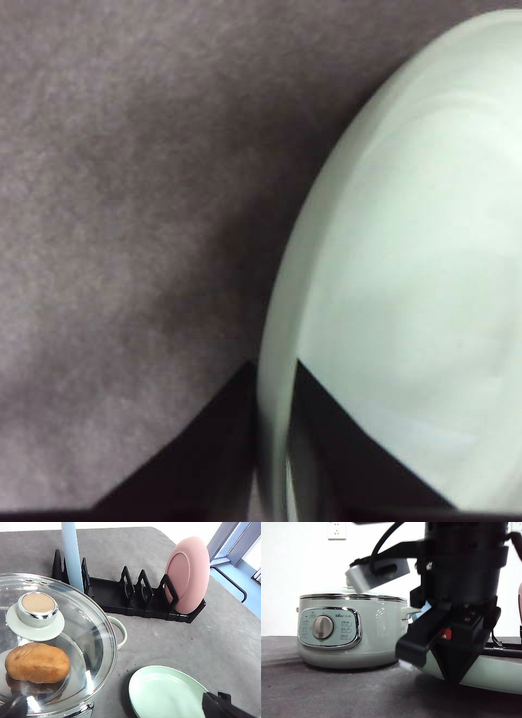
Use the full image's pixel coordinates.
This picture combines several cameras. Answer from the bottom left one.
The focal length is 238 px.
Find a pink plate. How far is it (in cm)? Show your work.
Location: (188, 575)
Edge pixels: (187, 537), (187, 613)
Size in pixels = 613 - 537 = 76 px
Physical size ≈ 19.2 cm
Distance = focal length × physical size / size in pixels = 238 × 19.2 / 76 = 60.1 cm
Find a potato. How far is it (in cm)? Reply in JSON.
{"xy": [37, 663], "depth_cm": 35.2}
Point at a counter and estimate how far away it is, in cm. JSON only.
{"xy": [164, 643], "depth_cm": 62.5}
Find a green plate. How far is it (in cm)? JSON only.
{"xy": [167, 703], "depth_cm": 50.3}
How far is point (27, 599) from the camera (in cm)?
29.1
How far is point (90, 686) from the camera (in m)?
0.320
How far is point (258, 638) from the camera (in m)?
0.793
